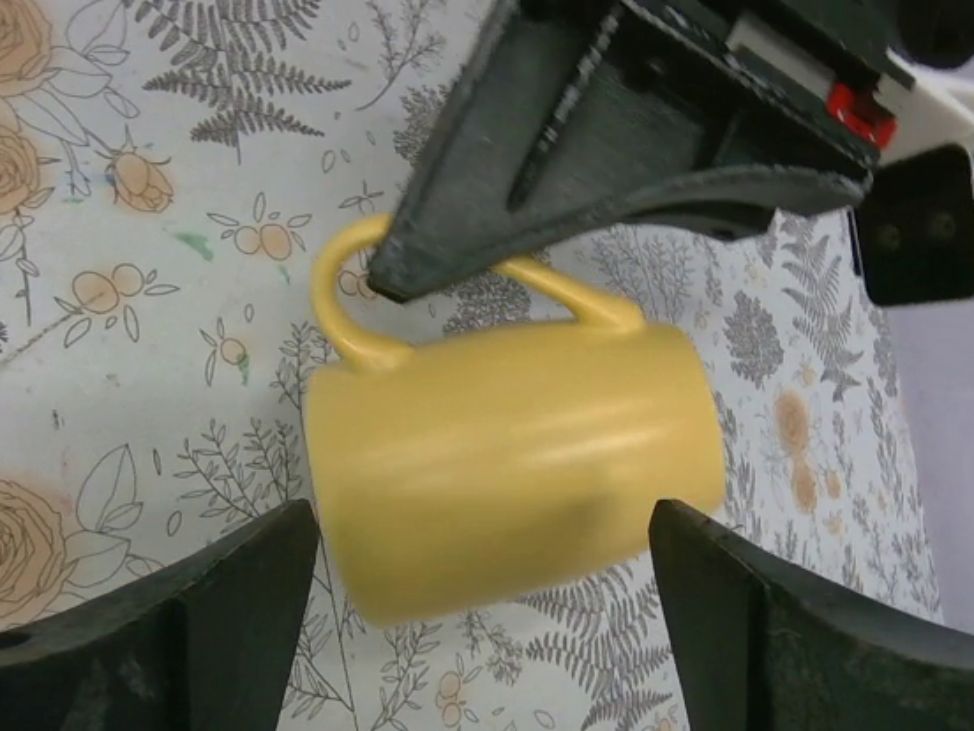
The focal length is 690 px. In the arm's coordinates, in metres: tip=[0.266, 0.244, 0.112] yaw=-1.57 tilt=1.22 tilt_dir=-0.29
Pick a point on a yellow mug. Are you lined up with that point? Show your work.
Yellow mug: pixel (496, 463)
Spot straight below the gripper: (433, 528)
Offset right in the picture ≈ 0.009 m
Offset up in the picture ≈ 0.015 m
Picture right, in the arm's axes = (cos(yaw), sin(yaw)) = (cos(-1.57), sin(-1.57)) = (0.001, -1.000)
Picture up, in the arm's axes = (-sin(yaw), cos(yaw)) = (1.000, 0.001)
Move = offset right × picture right + offset up × picture up = 0.009 × (0.001, -1.000) + 0.015 × (1.000, 0.001) = (0.015, -0.009) m
Goal = tip + move = (0.266, 0.244) + (0.015, -0.009) = (0.281, 0.235) m
Length of the move = √(0.015² + (-0.009)²) = 0.017 m
Lined up (within 0.02 m)? 0.017 < 0.02, so yes
